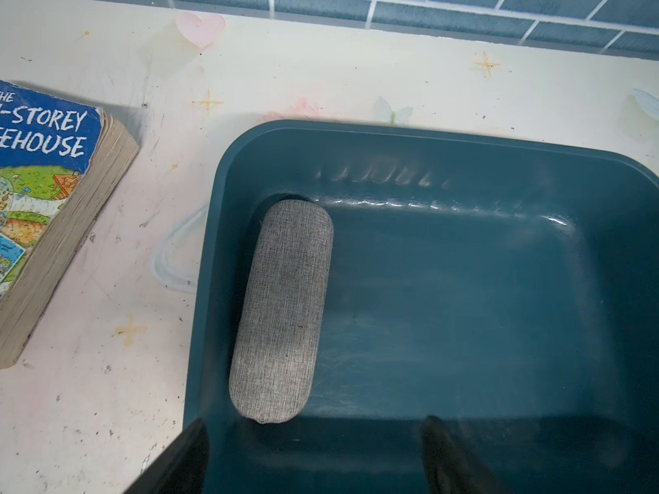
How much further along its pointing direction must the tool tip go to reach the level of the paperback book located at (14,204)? About 14.3 centimeters, forward only.
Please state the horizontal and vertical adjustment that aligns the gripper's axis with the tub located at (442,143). To center the tub located at (442,143) on the tool axis, the gripper moves 9.6 centimeters to the right and 6.9 centimeters up.
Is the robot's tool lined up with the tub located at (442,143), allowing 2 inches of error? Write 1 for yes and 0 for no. 0
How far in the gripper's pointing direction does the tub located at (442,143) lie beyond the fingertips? Approximately 16.2 centimeters.
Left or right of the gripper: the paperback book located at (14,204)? Left, as far as I can tell.
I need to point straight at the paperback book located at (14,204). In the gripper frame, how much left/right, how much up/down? It's 22.7 centimeters to the left and 3.1 centimeters up.
